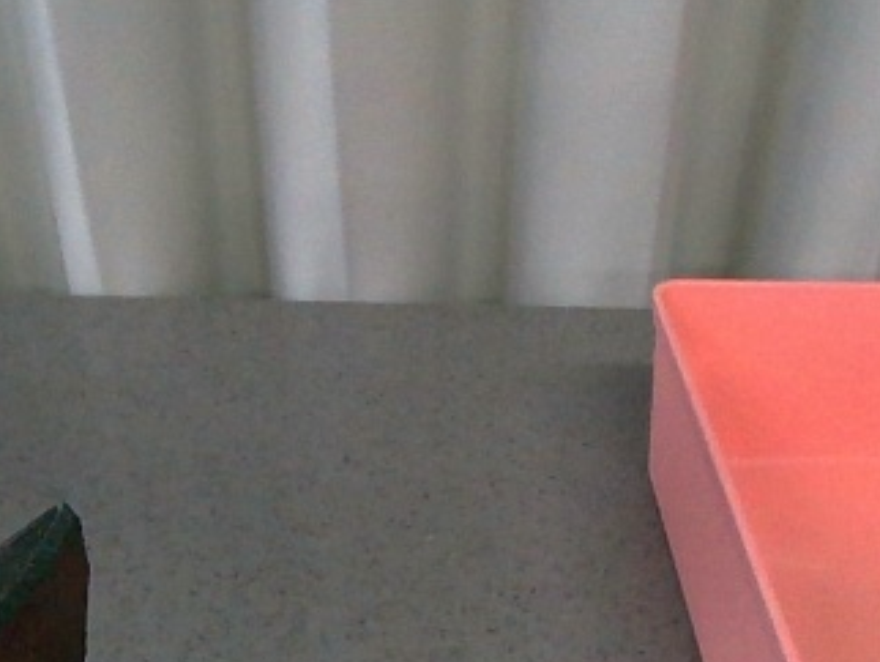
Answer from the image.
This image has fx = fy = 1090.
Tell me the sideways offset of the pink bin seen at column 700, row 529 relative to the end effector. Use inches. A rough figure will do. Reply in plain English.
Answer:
In the left-right direction, the pink bin seen at column 700, row 529 is displaced from the claw by 4 inches to the right.
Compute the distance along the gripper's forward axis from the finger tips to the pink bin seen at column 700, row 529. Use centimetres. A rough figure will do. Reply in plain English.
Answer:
The fingertips would draw even with the pink bin seen at column 700, row 529 after a forward move of 25 centimetres.
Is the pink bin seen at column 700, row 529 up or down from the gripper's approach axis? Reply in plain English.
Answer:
In gripper coordinates, pointing straight at the pink bin seen at column 700, row 529 requires the gripper to move down.
